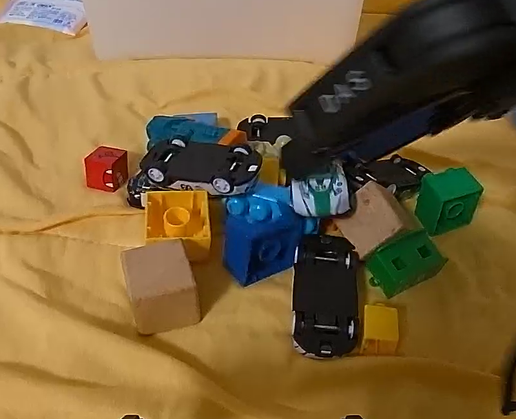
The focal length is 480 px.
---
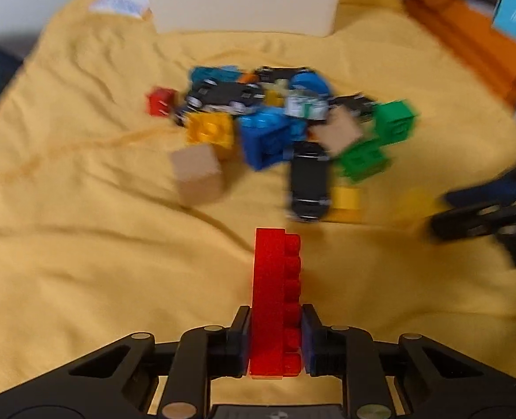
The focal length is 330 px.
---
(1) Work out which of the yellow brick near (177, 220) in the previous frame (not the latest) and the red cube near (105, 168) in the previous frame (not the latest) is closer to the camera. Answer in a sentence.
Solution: The yellow brick is closer.
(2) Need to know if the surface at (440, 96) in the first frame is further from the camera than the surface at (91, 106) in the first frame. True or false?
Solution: false
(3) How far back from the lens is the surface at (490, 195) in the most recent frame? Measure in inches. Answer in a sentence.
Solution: It's roughly 6.6in from the lens.
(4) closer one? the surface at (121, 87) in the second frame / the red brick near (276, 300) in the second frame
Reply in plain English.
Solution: Looks like the red brick near (276, 300) in the second frame.
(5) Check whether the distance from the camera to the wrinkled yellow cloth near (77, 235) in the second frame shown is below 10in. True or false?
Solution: true
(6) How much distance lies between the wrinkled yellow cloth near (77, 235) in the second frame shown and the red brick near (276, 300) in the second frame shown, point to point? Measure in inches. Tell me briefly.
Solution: approx 5.7in
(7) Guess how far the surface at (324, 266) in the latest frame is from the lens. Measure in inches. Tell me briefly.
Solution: 7.6in from the camera.
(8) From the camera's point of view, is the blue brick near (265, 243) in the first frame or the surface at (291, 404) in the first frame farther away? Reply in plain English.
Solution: Looks like the blue brick near (265, 243) in the first frame.
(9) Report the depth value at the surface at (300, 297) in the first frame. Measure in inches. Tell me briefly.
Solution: Roughly 8.5in.
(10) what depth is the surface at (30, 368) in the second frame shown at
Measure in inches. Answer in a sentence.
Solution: I'd say 5.7in.
